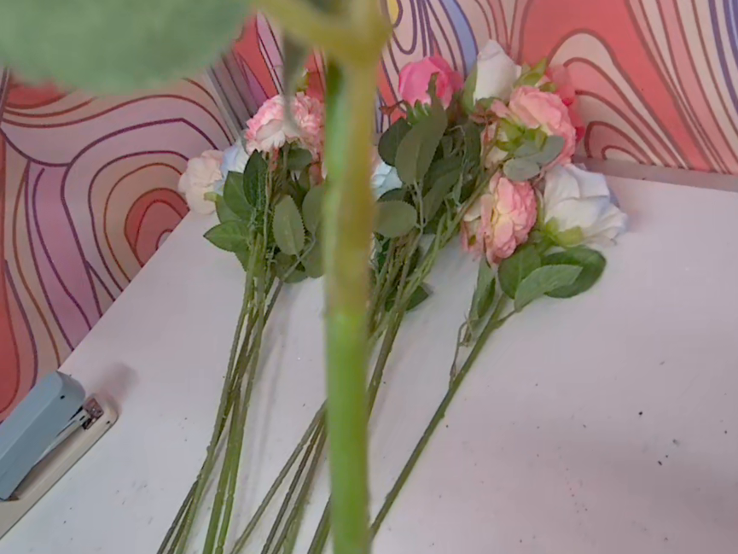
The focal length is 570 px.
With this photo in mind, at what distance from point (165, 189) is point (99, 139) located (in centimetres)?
10.3

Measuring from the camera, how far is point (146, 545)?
433 millimetres

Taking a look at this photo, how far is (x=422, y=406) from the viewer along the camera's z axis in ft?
1.449

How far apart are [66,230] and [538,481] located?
548 millimetres

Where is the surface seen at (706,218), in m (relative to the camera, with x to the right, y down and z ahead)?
(0.274, -0.044, 0.479)

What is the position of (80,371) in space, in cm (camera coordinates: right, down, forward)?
(-29.9, 9.2, 57.8)

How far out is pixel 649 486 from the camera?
1.186 feet

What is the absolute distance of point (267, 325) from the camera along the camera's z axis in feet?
1.790

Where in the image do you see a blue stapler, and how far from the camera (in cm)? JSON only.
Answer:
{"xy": [31, 458], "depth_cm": 47.3}

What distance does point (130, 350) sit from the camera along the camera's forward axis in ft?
1.896

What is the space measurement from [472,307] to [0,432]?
412mm

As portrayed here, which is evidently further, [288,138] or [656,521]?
[288,138]

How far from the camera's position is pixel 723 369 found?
395mm

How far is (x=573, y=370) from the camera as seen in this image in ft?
1.398

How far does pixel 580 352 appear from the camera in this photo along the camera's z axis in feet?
1.424

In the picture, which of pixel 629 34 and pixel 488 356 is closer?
pixel 488 356

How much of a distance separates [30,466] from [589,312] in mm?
478

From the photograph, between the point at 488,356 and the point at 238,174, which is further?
the point at 238,174
